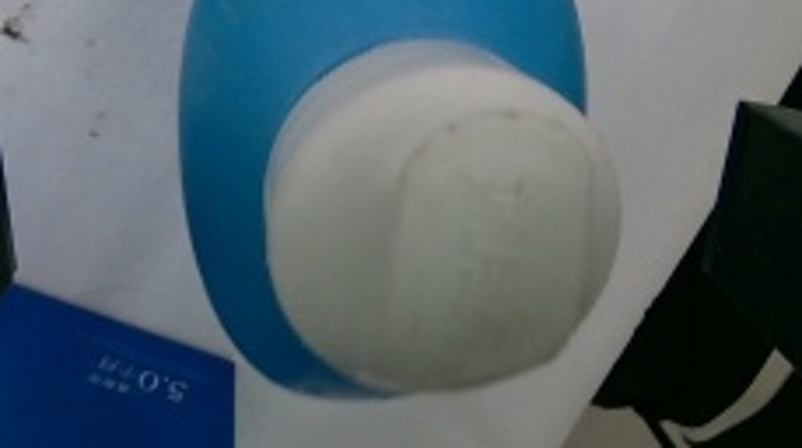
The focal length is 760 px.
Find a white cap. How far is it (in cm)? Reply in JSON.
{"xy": [443, 194], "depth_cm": 5.9}
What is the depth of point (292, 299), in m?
0.07
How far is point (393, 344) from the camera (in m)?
0.07
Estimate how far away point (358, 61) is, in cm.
7.6
